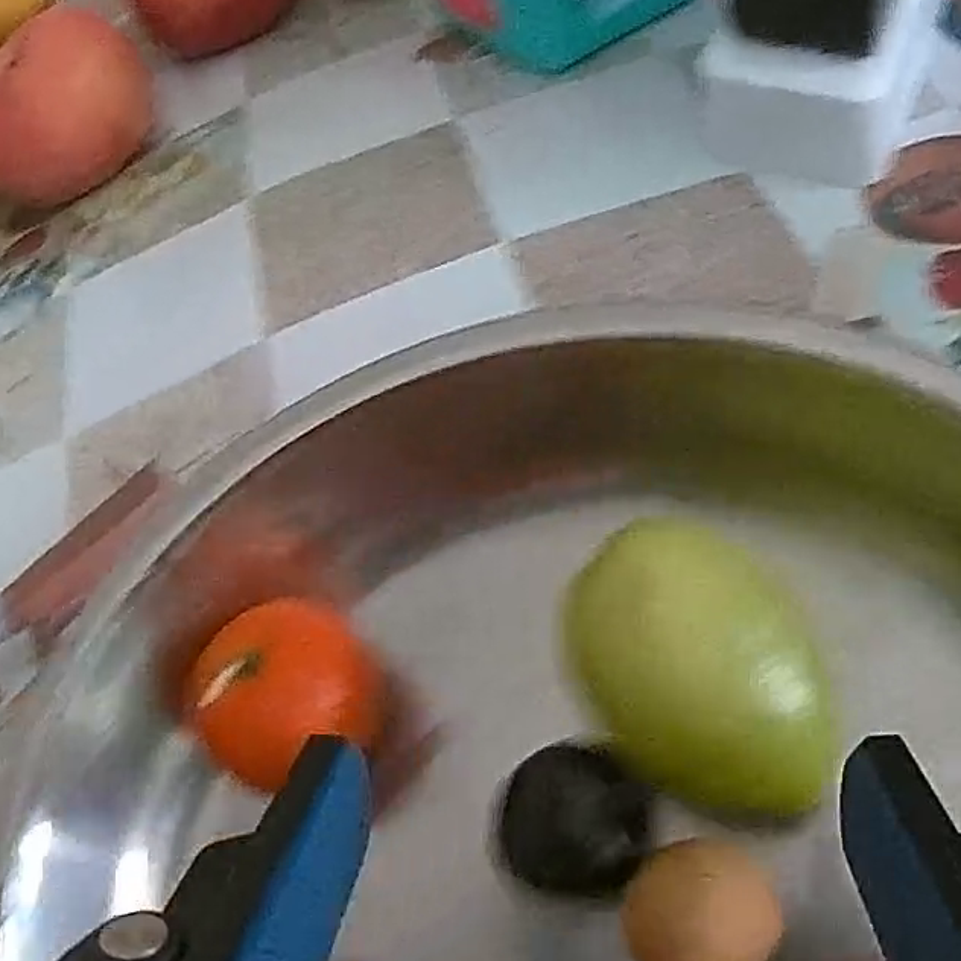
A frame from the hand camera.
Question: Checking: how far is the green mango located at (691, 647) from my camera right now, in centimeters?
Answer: Approximately 14.0 cm.

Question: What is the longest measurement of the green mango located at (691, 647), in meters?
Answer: Roughly 0.055 m at its longest.

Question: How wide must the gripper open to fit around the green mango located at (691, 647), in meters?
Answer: That'd be about 0.036 m.

